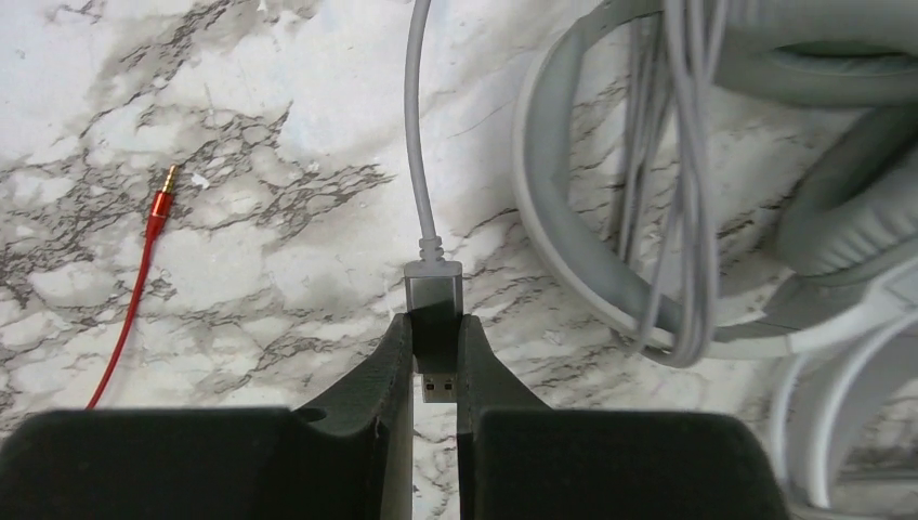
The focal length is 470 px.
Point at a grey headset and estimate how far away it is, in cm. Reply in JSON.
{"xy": [842, 297], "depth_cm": 18.4}
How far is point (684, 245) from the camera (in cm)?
17.5
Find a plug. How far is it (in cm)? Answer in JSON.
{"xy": [431, 275], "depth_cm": 13.8}
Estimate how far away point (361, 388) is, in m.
0.086
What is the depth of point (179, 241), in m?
0.230
